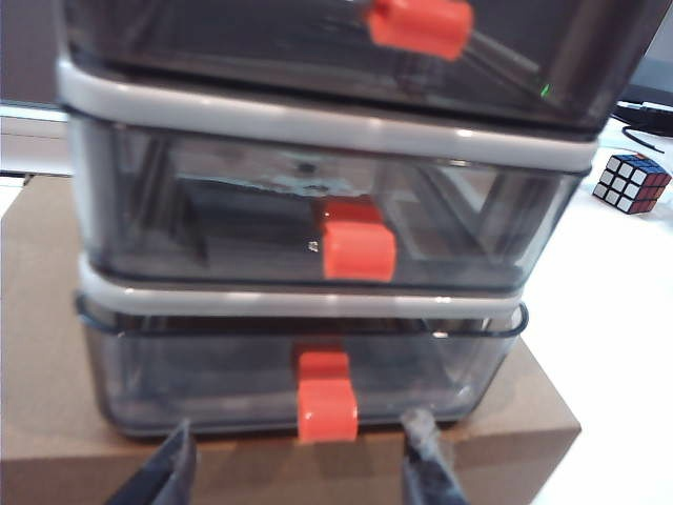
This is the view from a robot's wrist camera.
How far must you still advance to be level with the cardboard box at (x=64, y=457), in centimeters? A rough figure will do.
3 cm
So is the cardboard box left of the fingers, or right of them?
Left
From the camera's perspective on the wrist, up or down to point at the cardboard box?
Down
